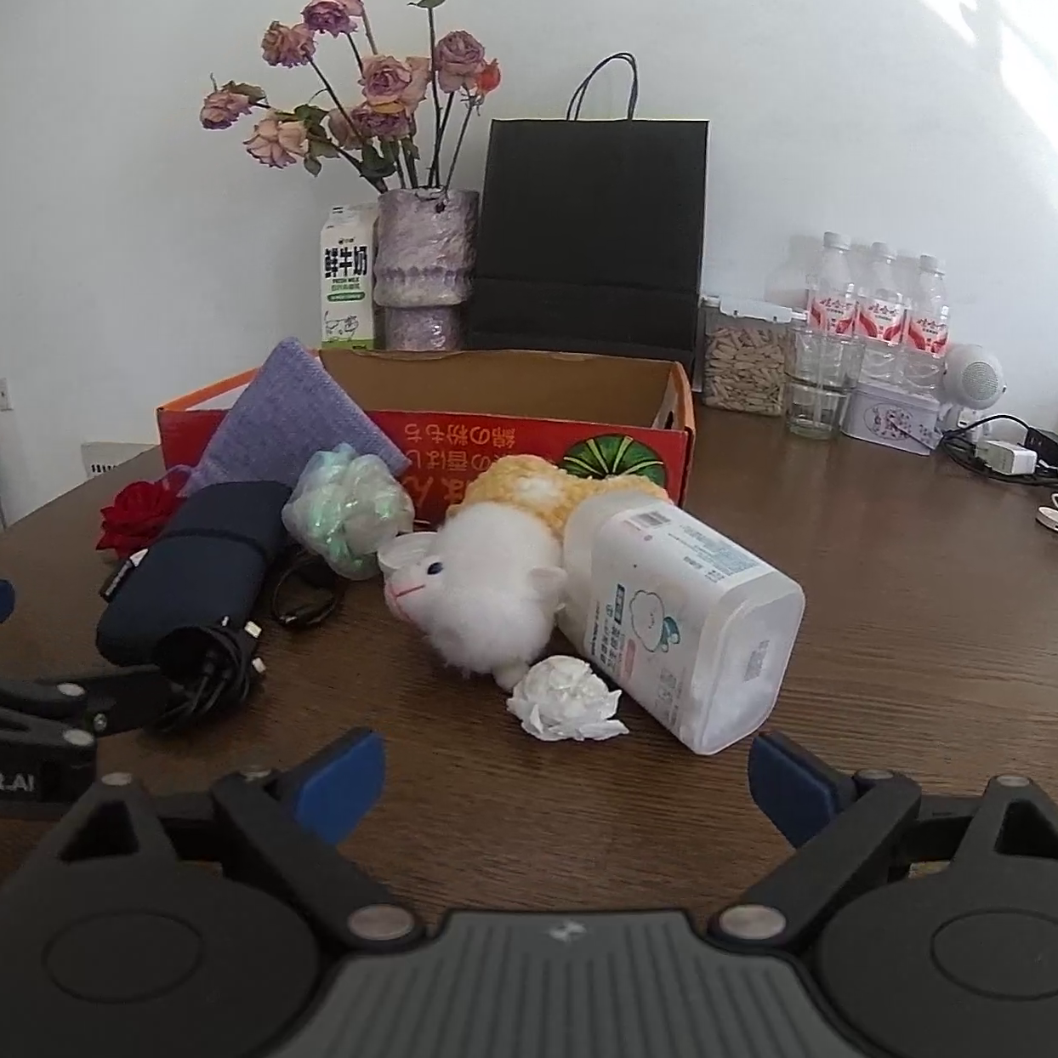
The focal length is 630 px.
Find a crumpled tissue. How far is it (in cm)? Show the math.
Pixel: (565, 701)
Edges: (508, 699), (620, 697)
Size in pixels = sqrt((620 - 508)**2 + (699 - 697)**2) = 112 px
Physical size ~ 3.8 cm
Distance = focal length * physical size / size in pixels = 630 * 3.8 / 112 = 21.4 cm
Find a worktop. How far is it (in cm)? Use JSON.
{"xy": [952, 620], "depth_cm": 29.9}
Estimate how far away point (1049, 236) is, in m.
0.55
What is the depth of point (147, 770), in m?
0.18
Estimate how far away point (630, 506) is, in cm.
22.6
